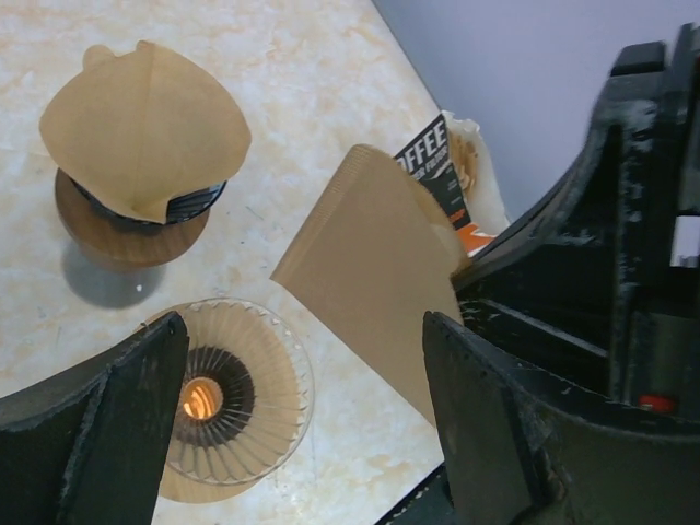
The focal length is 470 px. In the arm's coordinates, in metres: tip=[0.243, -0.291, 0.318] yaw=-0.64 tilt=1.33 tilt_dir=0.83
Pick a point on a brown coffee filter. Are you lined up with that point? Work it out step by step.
Brown coffee filter: pixel (143, 126)
Going straight down, the gripper lands at: (158, 425)
Error right in the picture: about -0.058 m
Error up in the picture: about 0.130 m
Picture right, in the arm's axes = (cos(yaw), sin(yaw)) = (cos(-0.64), sin(-0.64)) = (0.802, -0.597)
Picture up, in the arm's axes = (-sin(yaw), cos(yaw)) = (0.597, 0.802)
Move = error right * picture right + error up * picture up = -0.058 * (0.802, -0.597) + 0.130 * (0.597, 0.802) = (0.031, 0.139) m
Goal = tip + move = (0.243, -0.291) + (0.031, 0.139) = (0.274, -0.152) m
Distance to move = sqrt(0.031^2 + 0.139^2) = 0.142 m
Lined up (within 0.02 m)? 0.142 >= 0.02, so no
